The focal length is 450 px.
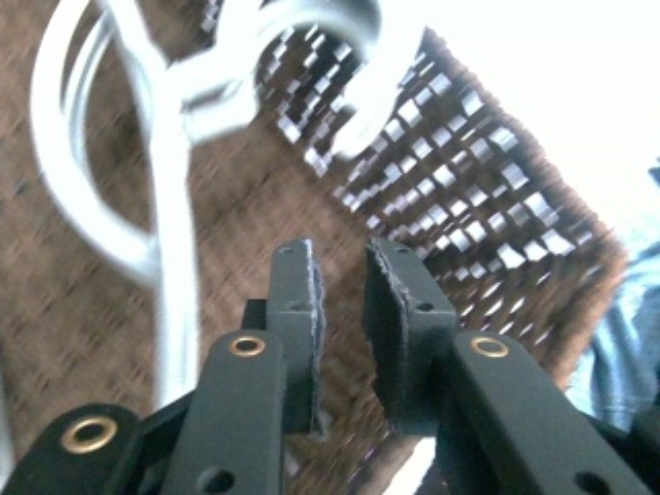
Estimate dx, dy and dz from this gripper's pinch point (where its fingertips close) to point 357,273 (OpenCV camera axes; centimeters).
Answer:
(1.3, 0.7, 13.4)

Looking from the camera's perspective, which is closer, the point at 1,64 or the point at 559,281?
the point at 559,281

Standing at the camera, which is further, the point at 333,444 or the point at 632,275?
the point at 632,275

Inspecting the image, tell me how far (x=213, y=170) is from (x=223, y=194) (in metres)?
0.014

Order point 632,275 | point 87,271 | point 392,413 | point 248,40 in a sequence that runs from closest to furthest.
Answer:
point 392,413
point 248,40
point 87,271
point 632,275

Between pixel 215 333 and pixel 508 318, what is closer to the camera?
pixel 508 318

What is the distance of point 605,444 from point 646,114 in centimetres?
44.0

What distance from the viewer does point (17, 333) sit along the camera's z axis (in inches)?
7.16

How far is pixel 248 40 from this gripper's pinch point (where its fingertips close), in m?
0.086

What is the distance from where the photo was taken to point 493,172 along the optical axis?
17.3cm

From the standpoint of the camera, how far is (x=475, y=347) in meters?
0.073

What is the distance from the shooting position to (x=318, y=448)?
21.5 centimetres

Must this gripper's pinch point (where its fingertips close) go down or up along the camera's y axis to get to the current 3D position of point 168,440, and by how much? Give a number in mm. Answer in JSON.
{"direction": "down", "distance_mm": 20}

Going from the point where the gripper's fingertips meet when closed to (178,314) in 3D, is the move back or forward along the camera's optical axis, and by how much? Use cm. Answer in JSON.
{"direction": "forward", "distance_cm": 2.1}

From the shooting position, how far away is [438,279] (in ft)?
0.802

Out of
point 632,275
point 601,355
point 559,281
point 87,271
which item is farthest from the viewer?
point 632,275

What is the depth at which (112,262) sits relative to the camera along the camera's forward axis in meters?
0.203

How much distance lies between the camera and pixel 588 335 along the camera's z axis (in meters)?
0.143

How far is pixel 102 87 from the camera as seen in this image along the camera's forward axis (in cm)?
21.8

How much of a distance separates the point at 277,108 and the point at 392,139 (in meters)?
0.077

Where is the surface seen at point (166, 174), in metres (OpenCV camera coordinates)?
(-0.054, -0.024, 0.143)

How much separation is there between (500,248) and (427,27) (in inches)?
3.78

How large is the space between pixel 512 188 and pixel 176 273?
12.5 centimetres

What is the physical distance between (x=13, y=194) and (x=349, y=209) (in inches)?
6.53

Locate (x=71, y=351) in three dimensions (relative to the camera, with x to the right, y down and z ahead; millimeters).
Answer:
(-113, 46, 188)

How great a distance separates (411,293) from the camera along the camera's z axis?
0.085 m

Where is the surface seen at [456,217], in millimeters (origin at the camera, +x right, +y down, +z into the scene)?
(56, -13, 203)
